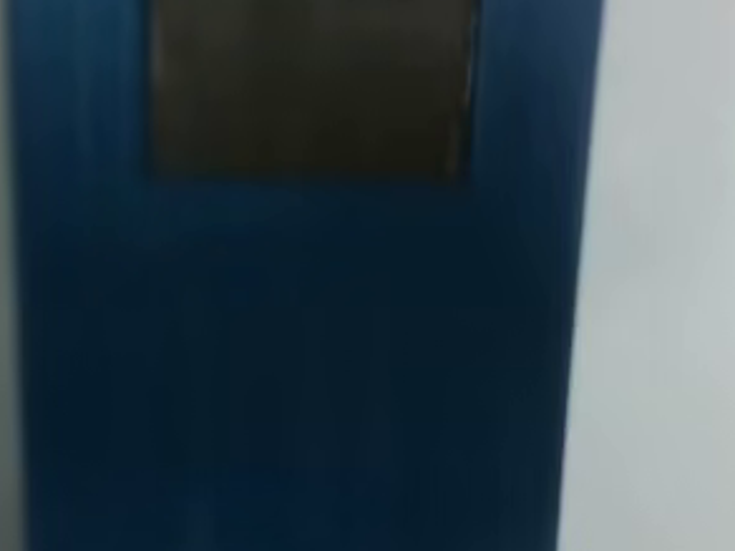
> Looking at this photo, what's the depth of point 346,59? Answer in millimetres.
139 millimetres
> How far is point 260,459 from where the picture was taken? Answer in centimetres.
14.8 centimetres
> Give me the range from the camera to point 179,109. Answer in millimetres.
139 millimetres
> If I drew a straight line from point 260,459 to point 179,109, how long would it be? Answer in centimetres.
3.5 centimetres
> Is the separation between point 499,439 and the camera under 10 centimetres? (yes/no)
No
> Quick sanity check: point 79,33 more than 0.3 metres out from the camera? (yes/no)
No
